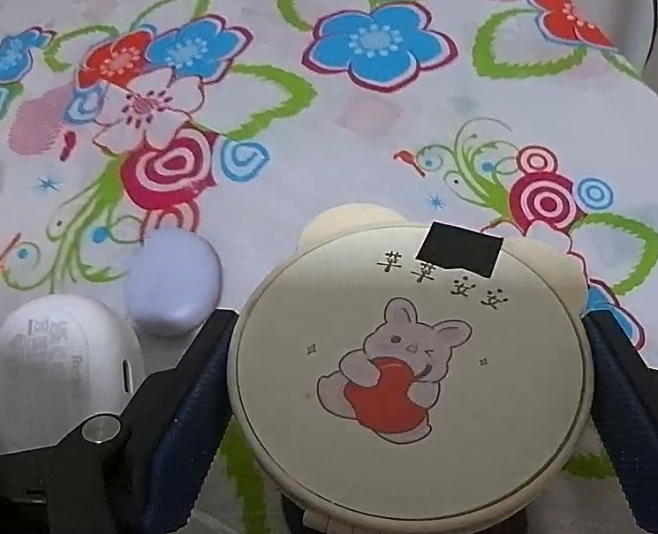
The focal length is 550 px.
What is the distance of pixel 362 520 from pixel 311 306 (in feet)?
0.15

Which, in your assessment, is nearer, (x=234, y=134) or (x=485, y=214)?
(x=485, y=214)

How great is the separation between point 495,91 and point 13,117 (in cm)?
28.6

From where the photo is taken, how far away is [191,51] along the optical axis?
0.974 ft

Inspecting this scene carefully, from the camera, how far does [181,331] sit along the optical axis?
19.0 centimetres

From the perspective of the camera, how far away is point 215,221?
0.22 m

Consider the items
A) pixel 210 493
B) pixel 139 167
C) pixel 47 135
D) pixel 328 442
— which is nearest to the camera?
pixel 328 442

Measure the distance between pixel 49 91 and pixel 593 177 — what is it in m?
0.31

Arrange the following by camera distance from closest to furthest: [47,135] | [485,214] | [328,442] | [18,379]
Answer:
[328,442], [18,379], [485,214], [47,135]

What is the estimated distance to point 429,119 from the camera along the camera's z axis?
232 mm

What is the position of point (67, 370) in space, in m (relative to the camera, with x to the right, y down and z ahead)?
(-0.065, 0.027, 0.122)

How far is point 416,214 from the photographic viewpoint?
0.20m

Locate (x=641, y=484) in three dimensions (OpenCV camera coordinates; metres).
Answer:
(0.049, 0.038, 0.074)

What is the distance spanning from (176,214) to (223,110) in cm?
6.5

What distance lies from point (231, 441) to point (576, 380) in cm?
11.3

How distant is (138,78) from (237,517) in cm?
24.3

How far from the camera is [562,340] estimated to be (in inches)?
4.04

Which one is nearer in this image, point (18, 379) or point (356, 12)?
point (18, 379)

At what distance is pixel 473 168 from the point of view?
213 millimetres

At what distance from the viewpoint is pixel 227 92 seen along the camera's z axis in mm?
266

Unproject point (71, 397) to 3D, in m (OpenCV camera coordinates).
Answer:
(-0.062, 0.033, 0.119)

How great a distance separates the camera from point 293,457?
94mm
